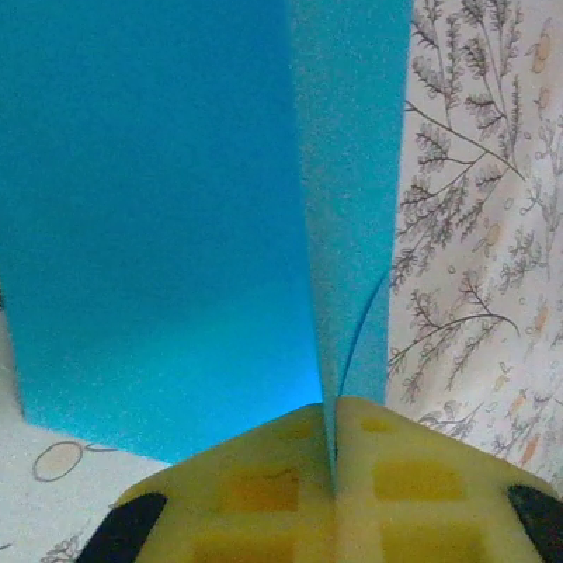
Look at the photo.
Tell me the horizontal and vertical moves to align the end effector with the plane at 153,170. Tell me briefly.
2.9 centimetres to the left and 4.2 centimetres up.
